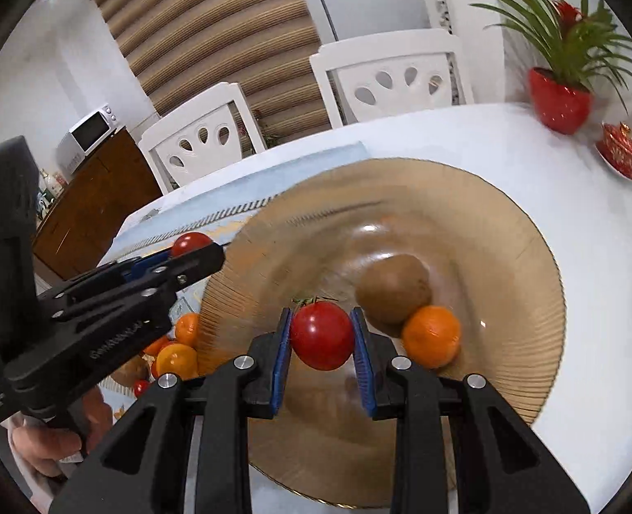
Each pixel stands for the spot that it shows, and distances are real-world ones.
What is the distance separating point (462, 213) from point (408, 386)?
0.18 meters

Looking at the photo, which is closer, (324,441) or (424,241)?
(324,441)

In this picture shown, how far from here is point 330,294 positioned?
0.798 ft

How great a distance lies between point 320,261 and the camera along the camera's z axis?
26.4 cm

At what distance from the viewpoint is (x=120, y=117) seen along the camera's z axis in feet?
4.17

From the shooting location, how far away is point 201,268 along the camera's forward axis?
0.13m

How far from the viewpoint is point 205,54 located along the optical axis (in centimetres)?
111.4

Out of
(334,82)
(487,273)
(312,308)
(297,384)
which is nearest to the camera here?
(312,308)

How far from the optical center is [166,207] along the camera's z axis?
522 mm

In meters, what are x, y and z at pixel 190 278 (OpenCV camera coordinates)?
(-0.066, 0.012, 0.122)

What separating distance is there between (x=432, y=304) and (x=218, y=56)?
1772 mm

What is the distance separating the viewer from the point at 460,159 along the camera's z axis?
12.33 inches

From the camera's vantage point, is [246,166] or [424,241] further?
[246,166]

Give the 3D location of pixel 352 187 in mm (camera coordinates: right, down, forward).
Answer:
(36, -69, 243)

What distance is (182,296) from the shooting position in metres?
0.31

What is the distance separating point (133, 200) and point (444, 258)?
1.83 metres

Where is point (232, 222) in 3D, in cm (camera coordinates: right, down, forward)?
(-12.2, -5.0, 35.3)

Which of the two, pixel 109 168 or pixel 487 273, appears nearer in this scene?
pixel 487 273

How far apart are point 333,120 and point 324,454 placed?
23.33 inches

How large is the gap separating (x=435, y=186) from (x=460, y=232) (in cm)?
4.8

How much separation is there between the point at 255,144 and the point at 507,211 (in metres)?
0.61

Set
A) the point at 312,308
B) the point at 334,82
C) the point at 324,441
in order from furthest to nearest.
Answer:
the point at 334,82 → the point at 324,441 → the point at 312,308

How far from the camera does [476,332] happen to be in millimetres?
165
